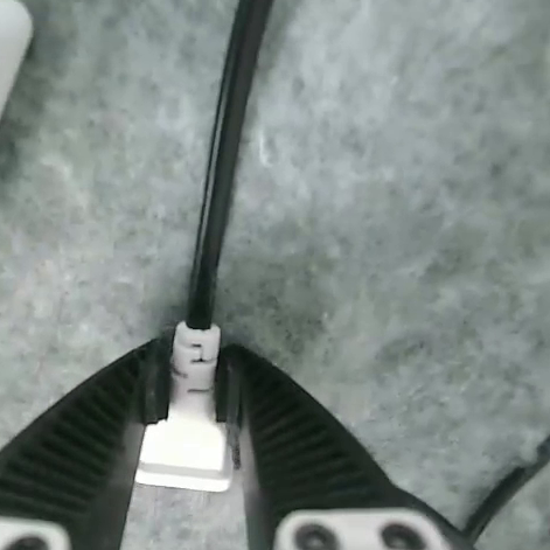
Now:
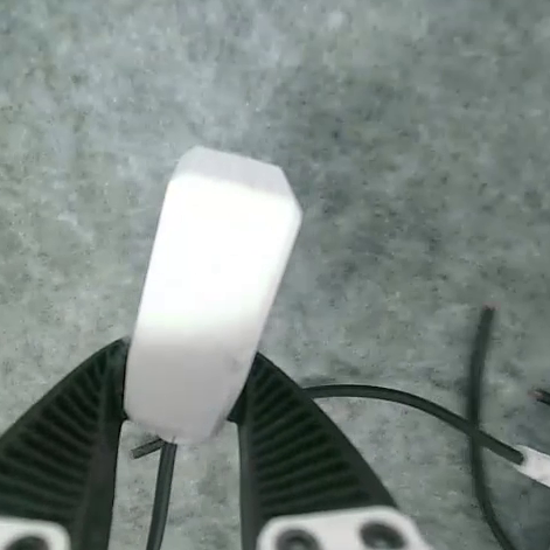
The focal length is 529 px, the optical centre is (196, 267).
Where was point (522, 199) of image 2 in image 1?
out of view
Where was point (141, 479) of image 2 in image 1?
hidden
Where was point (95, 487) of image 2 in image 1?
on the gripper
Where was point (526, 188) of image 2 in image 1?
out of view
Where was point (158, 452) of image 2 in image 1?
hidden
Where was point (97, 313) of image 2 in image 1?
[57, 321]
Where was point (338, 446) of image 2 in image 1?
on the gripper
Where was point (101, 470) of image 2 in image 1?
on the gripper
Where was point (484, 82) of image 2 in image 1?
out of view
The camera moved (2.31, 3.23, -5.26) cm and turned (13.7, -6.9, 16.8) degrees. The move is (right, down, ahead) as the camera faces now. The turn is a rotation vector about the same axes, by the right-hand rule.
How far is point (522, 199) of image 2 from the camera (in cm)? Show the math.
In image 1: out of view, so can't triangulate
Depth ~ 15.7 cm
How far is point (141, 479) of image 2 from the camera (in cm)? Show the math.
In image 1: hidden, so can't triangulate
Depth ~ 18.4 cm
